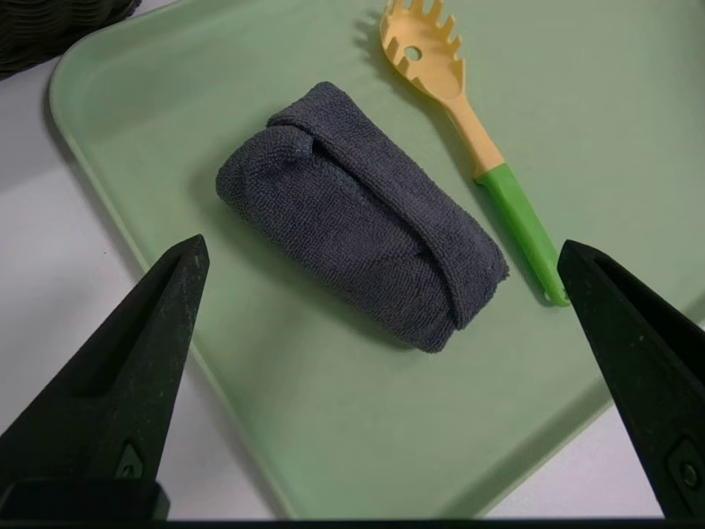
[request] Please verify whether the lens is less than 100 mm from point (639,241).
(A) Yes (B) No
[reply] B
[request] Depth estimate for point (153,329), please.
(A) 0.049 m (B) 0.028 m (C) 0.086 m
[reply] C
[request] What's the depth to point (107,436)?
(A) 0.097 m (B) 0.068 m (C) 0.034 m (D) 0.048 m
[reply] B
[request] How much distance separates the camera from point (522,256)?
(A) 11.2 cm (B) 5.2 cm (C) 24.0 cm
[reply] C
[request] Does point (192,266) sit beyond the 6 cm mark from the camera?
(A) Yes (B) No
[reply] A
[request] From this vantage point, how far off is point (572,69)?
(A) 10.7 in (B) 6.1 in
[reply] A
